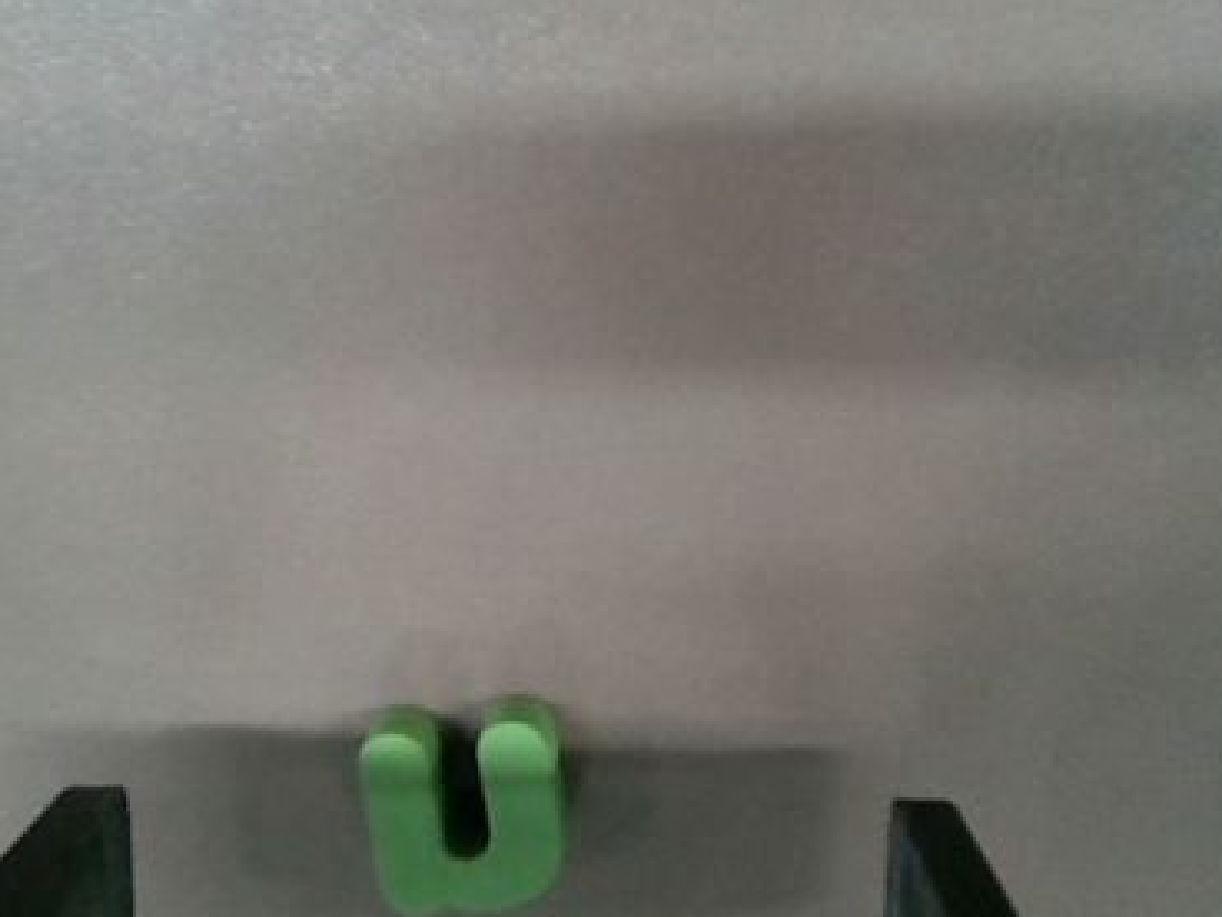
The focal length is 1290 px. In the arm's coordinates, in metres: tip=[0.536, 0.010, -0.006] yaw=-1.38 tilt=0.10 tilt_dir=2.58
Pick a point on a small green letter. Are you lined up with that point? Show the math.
Small green letter: pixel (519, 818)
Where the gripper would land: (510, 859)
Gap right in the image ≈ 0.003 m
Gap up in the image ≈ 0.009 m
Image right, in the arm's axes = (cos(yaw), sin(yaw)) = (cos(-1.38), sin(-1.38)) = (0.190, -0.982)
Image up, in the arm's axes = (-sin(yaw), cos(yaw)) = (0.982, 0.190)
Move = gap right × image right + gap up × image up = 0.003 × (0.190, -0.982) + 0.009 × (0.982, 0.190) = (0.009, -0.001) m
New position = tip + move = (0.536, 0.010) + (0.009, -0.001) = (0.545, 0.009) m
Distance to move = √(0.009² + (-0.001)²) = 0.009 m
Lined up (within 0.02 m)? 0.009 < 0.02, so yes
